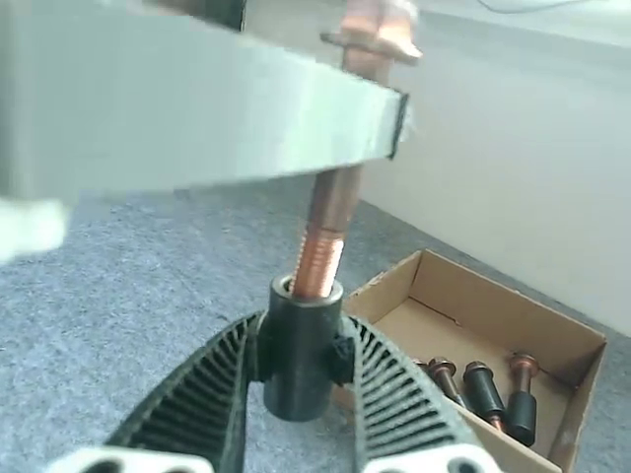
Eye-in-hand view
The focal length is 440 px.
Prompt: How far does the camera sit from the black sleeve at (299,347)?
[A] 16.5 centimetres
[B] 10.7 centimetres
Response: B

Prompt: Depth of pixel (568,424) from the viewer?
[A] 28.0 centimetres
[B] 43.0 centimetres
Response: A

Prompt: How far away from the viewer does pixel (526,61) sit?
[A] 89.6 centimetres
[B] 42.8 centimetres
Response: B

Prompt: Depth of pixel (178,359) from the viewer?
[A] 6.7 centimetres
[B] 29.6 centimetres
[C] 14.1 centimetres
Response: B

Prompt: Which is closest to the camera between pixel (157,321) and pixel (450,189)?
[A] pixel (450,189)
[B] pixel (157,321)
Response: B

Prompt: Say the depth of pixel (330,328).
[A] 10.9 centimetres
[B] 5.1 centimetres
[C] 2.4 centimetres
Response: A

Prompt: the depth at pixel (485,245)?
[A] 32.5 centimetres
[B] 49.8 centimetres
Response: B

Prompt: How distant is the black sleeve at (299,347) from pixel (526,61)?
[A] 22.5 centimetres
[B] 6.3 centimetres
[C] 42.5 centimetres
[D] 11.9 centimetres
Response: C

